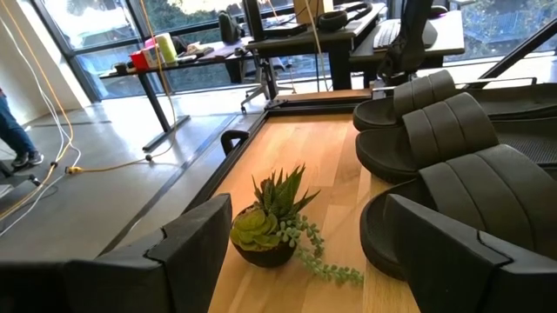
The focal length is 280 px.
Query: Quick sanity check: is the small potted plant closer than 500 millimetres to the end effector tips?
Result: Yes.
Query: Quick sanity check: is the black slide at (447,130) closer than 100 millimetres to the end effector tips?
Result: No.
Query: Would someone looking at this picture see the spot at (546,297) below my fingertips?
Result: Yes.
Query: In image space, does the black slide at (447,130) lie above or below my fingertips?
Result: Above.
